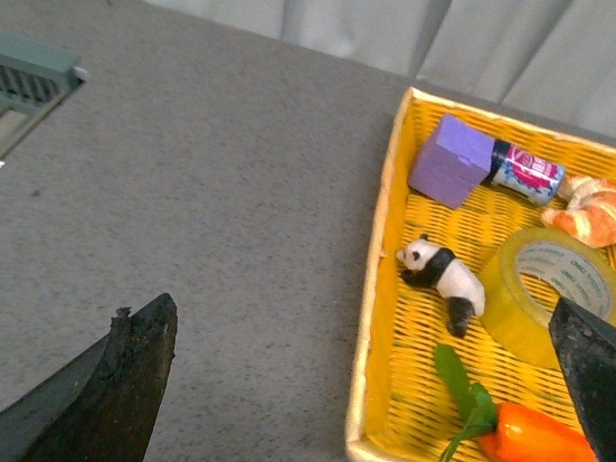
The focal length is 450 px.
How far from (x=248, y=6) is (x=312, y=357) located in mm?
487

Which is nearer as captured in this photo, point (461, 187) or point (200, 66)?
point (461, 187)

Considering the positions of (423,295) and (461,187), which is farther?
(461,187)

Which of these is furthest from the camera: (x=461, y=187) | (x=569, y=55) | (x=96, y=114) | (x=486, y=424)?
(x=569, y=55)

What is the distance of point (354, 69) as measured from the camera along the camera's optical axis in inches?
24.29

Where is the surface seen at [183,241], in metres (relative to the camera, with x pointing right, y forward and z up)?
(-0.109, 0.393, -0.009)

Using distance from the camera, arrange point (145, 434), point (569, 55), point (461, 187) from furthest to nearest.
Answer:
1. point (569, 55)
2. point (461, 187)
3. point (145, 434)

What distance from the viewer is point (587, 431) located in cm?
8.7

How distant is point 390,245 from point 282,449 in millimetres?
176

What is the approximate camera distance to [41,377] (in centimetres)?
30.4

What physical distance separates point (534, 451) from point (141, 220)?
13.90 inches

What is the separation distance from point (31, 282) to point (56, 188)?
0.10 m

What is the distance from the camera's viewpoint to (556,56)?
55.2cm

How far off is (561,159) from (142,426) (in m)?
0.54

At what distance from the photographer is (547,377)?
14.23 inches

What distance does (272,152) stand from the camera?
48.4 cm

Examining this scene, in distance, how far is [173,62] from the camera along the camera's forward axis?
1.838ft

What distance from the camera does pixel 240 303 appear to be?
36.4 cm

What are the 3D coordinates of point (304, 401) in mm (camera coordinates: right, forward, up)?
(-2, 323, -123)

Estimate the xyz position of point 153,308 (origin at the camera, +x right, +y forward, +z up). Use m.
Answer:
(-0.031, 0.090, -0.016)

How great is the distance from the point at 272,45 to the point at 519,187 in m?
0.38

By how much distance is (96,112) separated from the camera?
18.96 inches

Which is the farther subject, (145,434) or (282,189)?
(282,189)
